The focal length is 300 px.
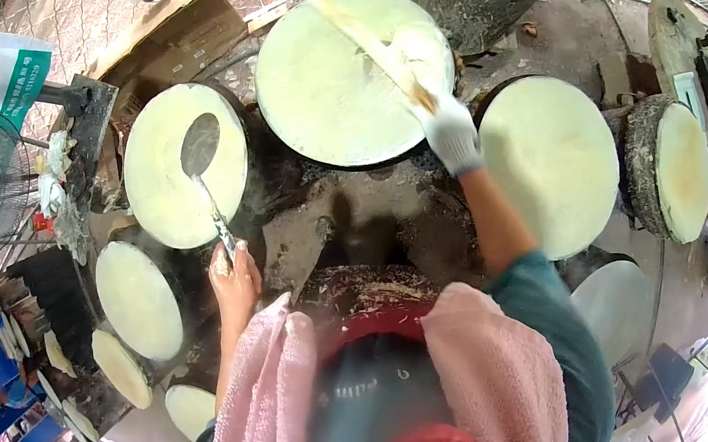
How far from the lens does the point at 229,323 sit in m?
0.368

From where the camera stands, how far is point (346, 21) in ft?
1.624

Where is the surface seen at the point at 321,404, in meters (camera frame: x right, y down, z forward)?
(-0.026, 0.152, 0.213)

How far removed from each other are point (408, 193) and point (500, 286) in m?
0.980

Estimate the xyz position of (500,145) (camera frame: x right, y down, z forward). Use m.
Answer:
(0.279, -0.148, 0.511)

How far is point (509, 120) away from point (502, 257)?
28.7cm

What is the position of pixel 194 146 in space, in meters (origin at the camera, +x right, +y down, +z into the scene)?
(-0.232, -0.112, 0.382)

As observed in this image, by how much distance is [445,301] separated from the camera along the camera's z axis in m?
0.275

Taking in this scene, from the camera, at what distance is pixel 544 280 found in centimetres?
30.4

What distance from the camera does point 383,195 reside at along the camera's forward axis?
1328 millimetres

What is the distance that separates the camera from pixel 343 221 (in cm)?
135.3

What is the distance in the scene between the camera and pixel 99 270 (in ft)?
2.151

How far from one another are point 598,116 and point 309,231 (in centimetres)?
122.8

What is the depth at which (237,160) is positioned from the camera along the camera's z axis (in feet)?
1.866

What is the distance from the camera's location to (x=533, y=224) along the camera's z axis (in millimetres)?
536

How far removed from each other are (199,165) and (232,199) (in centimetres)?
19.2

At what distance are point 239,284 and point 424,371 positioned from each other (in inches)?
10.21

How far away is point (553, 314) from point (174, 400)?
107.9 centimetres
